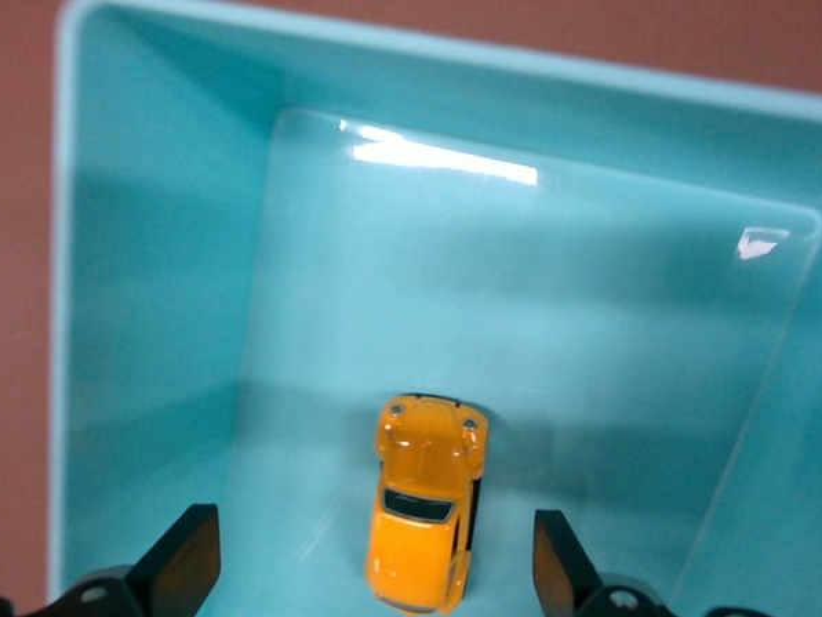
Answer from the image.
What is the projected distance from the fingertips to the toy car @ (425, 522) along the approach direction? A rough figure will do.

around 5 cm

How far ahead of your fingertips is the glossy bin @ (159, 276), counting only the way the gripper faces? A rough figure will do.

around 3 cm

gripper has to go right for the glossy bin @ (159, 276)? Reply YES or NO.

NO

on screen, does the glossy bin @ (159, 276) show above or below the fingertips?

above

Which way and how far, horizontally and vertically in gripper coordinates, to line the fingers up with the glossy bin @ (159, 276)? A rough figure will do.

left by 8 cm; up by 8 cm

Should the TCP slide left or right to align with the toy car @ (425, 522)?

right

